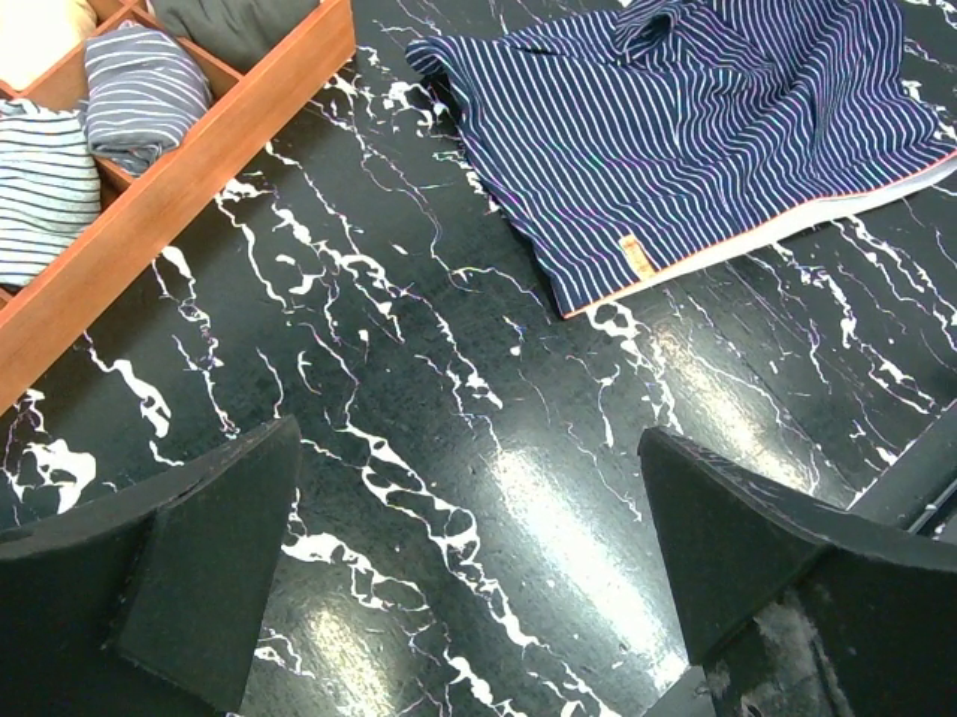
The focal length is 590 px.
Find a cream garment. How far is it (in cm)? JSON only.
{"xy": [41, 30], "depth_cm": 33.6}
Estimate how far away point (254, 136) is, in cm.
35.8
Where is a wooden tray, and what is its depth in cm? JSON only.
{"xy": [147, 209], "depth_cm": 31.7}
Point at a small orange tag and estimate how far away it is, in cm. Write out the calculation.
Position in the image: (639, 262)
Edges: (624, 236), (649, 279)
Size in pixels = √((649 - 624)² + (279 - 236)²) = 50 px
True size ≈ 3.1 cm
Distance = focal length · true size / size in pixels = 590 · 3.1 / 50 = 36.6 cm
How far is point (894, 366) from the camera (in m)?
0.373
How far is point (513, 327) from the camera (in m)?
0.355
